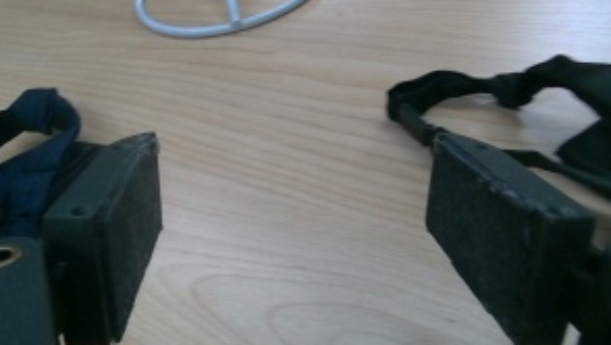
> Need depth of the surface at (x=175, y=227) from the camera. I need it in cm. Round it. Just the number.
18
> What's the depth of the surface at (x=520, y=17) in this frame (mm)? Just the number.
223
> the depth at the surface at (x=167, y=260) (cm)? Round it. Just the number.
17
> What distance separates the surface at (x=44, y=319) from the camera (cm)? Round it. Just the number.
5
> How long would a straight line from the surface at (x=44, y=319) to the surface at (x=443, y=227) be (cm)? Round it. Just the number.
8
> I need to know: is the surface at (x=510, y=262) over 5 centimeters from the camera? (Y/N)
Y
